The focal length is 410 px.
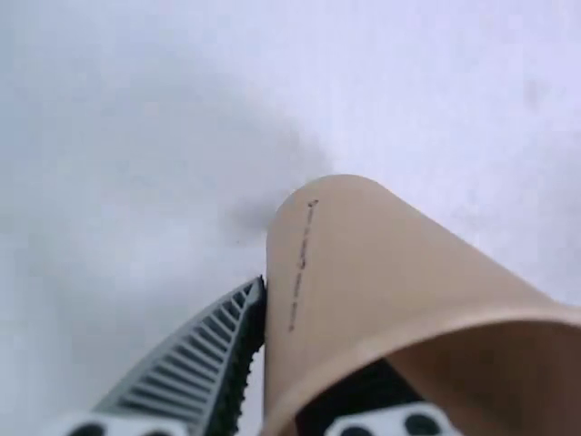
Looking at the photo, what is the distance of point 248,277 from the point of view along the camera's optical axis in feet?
0.615

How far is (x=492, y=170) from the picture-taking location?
0.546 feet

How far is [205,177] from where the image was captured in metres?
0.174

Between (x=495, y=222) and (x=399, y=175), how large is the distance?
46 millimetres

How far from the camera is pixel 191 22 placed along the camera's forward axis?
154mm

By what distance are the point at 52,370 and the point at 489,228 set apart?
0.225 metres

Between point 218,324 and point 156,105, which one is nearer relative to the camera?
point 218,324

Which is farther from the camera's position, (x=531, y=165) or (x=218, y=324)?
(x=531, y=165)

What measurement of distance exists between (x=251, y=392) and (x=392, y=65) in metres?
0.167

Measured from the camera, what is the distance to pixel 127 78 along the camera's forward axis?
0.163m

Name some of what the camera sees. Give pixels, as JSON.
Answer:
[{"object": "cup", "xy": [390, 291]}]

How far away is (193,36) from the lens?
15.6cm

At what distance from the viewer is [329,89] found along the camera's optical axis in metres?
0.159

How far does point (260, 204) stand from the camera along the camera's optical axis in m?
0.176

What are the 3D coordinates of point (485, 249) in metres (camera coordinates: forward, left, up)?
(0.177, -0.084, -0.014)

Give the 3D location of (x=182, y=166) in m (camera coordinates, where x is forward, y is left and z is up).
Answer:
(0.173, 0.046, 0.022)

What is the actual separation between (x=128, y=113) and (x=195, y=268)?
0.237ft

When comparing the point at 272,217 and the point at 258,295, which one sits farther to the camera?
the point at 272,217
